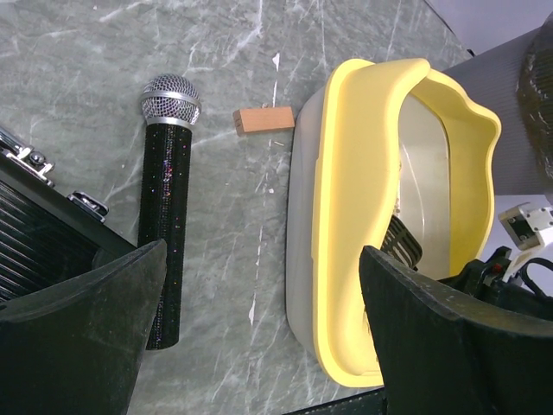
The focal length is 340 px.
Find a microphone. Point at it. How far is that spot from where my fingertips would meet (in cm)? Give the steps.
Where the fingertips would meet: at (261, 250), depth ≈ 14.9 cm
Microphone: at (171, 107), depth ≈ 27.7 cm
Ahead = object depth - fingertip depth = 27.7 - 14.9 = 12.8 cm
Right of the fingertips ≈ -7.9 cm
Down from the fingertips ≈ -10.2 cm
Straight-line distance = √(ahead² + right² + down²) = √(12.8² + (-7.9)² + (-10.2)²) = 18.2 cm
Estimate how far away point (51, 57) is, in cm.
26.5
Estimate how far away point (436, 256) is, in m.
0.51
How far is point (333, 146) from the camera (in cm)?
34.1
